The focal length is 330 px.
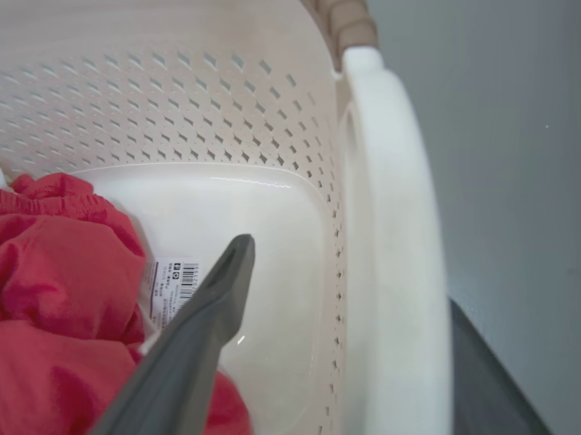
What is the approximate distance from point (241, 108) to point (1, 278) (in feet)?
0.526

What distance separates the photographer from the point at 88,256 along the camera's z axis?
0.652 ft

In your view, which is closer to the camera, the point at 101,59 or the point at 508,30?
the point at 101,59

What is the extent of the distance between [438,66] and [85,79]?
25.6 centimetres

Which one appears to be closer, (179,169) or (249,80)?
(249,80)

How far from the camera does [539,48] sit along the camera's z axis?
24.7 centimetres

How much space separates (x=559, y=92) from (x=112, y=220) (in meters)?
0.341

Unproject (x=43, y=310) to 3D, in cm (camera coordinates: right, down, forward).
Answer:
(-12.9, 4.9, 17.4)

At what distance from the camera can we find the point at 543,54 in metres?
0.245

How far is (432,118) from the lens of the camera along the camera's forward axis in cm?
25.5

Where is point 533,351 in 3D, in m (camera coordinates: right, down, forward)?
(0.156, 0.086, 0.199)

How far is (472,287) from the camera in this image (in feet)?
0.715

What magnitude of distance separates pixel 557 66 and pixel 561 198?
0.109 metres

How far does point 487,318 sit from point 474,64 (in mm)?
199

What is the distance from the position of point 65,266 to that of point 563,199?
321 millimetres

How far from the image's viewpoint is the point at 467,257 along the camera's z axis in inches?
8.78

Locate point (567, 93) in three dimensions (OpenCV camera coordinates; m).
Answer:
(0.211, -0.095, 0.233)

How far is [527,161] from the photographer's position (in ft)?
0.750

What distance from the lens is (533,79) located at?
242 millimetres

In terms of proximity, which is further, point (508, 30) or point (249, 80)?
point (508, 30)

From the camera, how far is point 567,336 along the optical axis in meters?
0.196
